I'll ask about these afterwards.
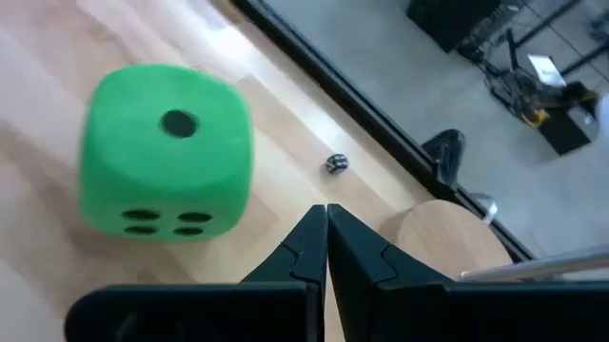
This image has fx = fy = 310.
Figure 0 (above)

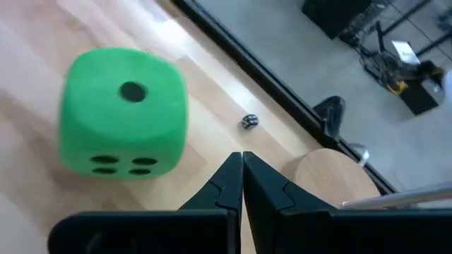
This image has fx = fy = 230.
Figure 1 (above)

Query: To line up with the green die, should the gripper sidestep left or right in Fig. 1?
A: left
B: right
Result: A: left
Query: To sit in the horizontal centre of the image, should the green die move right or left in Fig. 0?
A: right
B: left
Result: A: right
